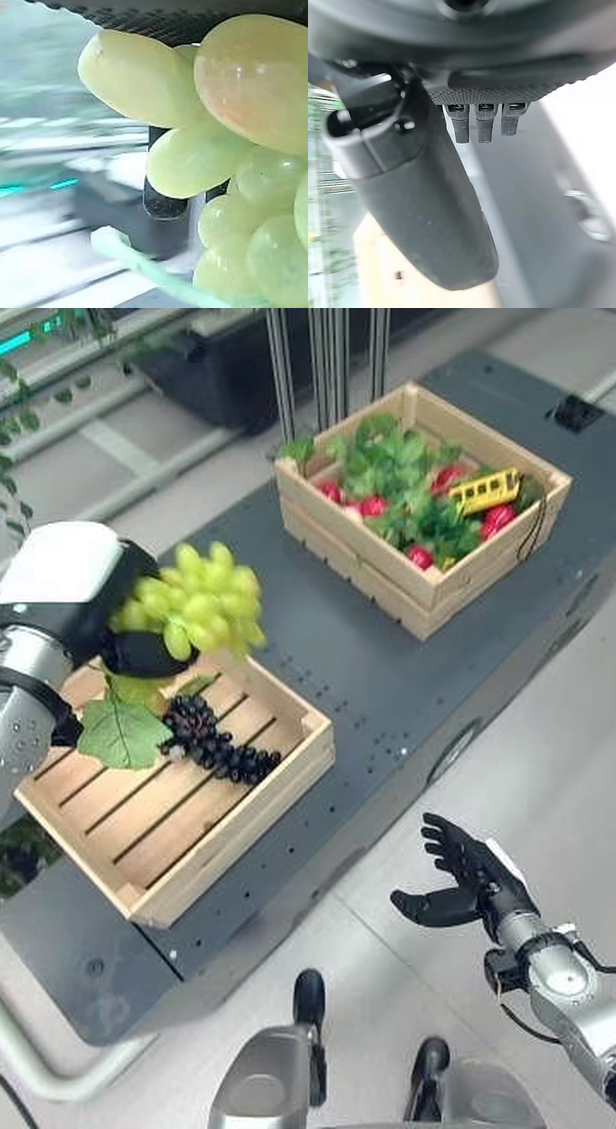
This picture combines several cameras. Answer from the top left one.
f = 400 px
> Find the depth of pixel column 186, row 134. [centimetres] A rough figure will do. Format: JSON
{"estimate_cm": 11}
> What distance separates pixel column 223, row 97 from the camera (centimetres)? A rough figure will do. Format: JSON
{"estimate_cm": 8}
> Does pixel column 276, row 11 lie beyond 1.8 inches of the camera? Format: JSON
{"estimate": true}
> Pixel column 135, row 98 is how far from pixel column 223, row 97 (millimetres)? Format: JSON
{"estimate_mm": 32}
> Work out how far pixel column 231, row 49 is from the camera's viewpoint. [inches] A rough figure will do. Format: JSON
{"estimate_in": 3}
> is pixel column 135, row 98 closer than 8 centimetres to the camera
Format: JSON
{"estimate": false}
